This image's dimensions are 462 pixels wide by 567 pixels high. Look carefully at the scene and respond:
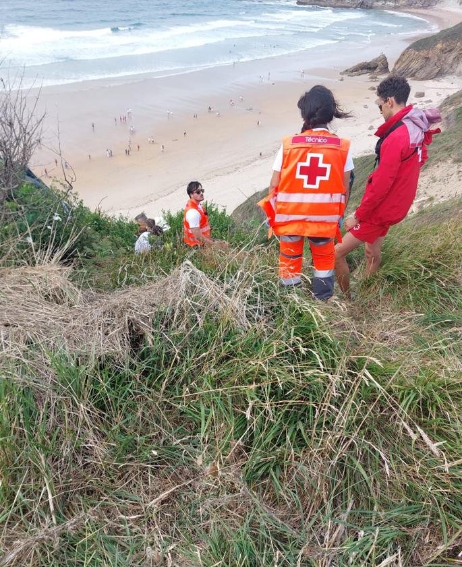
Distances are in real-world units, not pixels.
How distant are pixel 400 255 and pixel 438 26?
6623 centimetres

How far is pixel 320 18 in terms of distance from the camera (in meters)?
61.9

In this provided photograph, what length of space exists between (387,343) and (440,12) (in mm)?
87811

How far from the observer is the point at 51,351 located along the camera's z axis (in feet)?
7.88

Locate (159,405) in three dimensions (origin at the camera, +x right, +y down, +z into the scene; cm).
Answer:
(-40, 68, 236)

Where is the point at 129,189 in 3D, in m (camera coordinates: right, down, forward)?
(-4.52, -4.18, 19.02)

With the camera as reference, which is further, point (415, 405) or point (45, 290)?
point (45, 290)

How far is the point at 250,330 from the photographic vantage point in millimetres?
2541

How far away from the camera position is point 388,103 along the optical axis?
3.71 m

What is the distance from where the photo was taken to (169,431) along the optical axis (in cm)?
231

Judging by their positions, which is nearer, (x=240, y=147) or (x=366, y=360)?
(x=366, y=360)

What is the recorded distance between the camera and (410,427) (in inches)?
85.2

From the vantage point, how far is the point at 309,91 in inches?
128

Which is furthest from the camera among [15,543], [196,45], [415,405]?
[196,45]

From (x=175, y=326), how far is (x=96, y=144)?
2212 centimetres

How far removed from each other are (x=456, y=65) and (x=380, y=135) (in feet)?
122

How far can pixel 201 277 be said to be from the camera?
9.48ft

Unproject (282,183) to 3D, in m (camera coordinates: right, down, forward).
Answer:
(0.38, -0.75, 3.17)

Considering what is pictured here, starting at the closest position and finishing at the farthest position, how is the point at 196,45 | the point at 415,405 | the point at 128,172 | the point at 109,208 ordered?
the point at 415,405, the point at 109,208, the point at 128,172, the point at 196,45

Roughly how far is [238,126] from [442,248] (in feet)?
76.0

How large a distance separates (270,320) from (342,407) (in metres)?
0.79

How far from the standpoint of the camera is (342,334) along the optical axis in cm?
266

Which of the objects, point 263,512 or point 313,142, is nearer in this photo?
point 263,512
